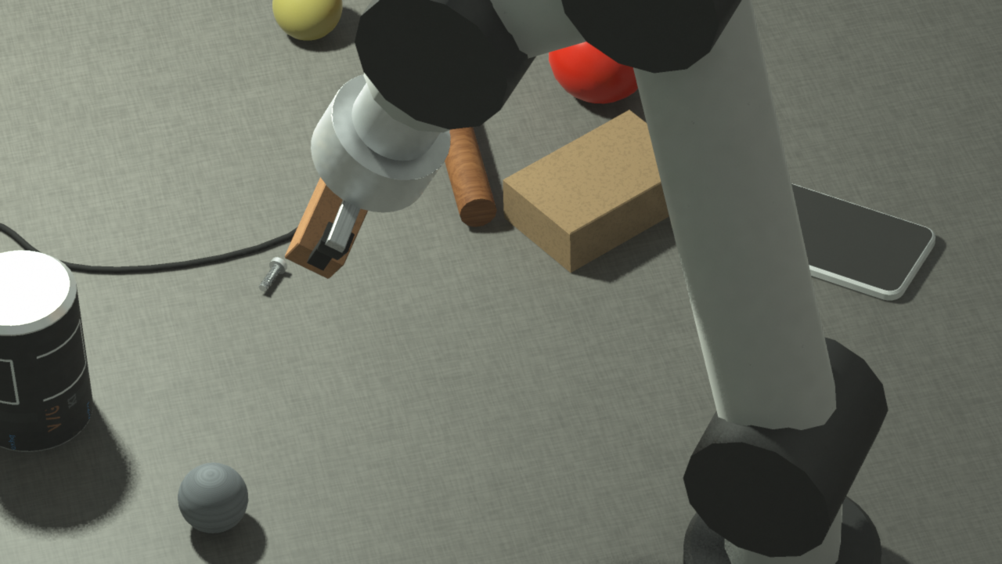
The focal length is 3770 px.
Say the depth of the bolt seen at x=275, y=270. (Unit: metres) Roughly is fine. 2.5 m
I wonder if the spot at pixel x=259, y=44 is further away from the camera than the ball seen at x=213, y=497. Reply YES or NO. YES
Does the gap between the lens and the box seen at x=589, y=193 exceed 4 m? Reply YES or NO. NO
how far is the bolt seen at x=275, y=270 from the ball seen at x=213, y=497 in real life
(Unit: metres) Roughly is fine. 0.2 m
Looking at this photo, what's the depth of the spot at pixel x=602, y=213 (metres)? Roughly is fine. 2.4 m
